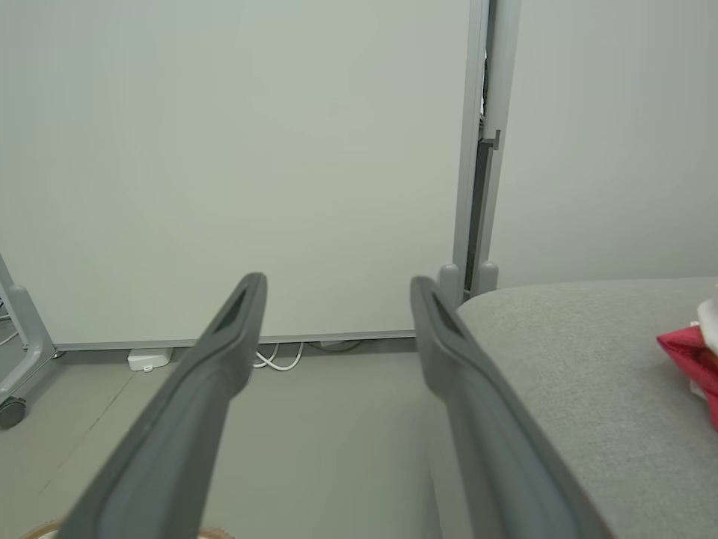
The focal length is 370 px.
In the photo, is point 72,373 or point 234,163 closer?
point 234,163

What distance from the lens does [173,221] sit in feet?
2.298

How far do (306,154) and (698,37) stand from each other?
0.664m

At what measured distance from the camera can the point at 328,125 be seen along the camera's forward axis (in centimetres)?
63.0

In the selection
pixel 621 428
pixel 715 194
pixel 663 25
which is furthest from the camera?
pixel 715 194

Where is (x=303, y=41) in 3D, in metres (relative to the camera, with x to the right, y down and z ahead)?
(-0.090, -0.364, 0.573)

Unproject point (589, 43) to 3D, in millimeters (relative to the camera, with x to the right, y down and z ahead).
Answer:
(365, -359, 577)

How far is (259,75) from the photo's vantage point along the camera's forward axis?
59.2 centimetres

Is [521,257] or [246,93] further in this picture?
[521,257]

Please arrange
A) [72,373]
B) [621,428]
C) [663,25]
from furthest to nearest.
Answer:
[72,373]
[663,25]
[621,428]

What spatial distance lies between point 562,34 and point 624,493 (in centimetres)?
63.5

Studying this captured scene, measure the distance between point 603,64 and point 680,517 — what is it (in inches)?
25.48

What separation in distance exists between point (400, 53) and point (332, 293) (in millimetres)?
461

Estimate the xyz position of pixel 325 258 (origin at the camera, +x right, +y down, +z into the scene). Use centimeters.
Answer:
(-6.9, -2.2, 74.4)

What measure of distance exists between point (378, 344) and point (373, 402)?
0.597 feet

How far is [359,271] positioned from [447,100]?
0.354 meters

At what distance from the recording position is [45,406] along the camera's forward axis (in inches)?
29.70

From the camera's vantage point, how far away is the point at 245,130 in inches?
24.80

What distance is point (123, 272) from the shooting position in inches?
29.39

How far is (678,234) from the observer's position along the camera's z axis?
28.54 inches

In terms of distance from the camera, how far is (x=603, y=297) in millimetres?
412

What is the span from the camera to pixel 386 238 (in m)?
0.727
